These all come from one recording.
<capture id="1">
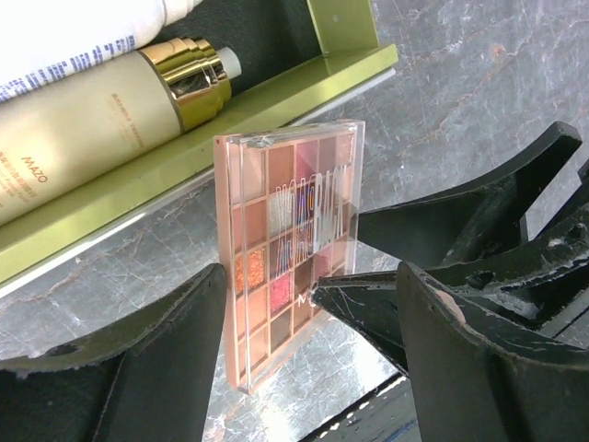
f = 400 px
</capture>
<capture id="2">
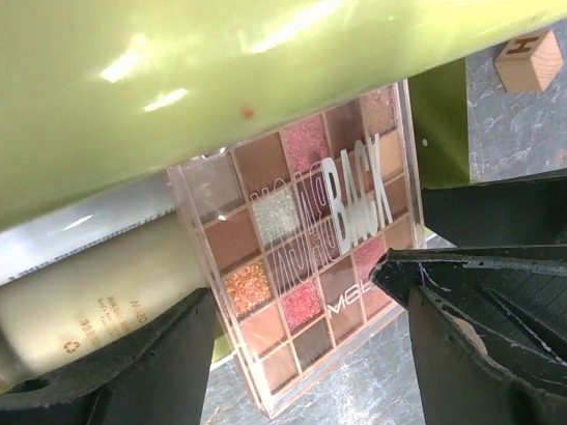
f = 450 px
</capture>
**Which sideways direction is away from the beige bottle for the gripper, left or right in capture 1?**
Right

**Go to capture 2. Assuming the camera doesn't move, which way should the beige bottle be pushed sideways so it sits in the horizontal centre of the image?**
Right

